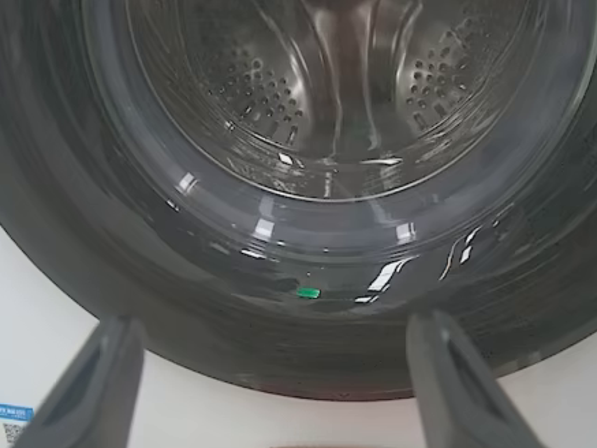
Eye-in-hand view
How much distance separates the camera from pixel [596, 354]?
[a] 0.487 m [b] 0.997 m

[a]

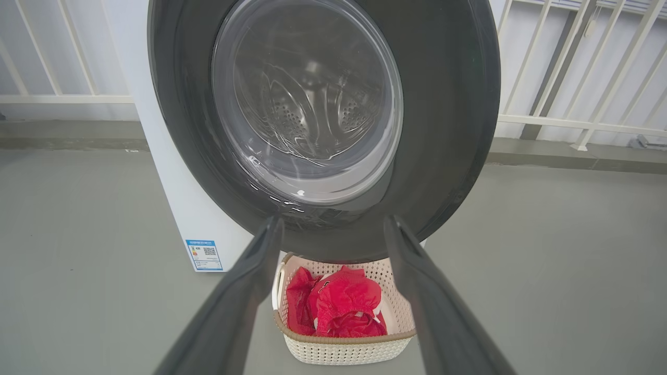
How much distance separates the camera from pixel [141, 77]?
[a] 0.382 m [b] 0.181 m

[a]

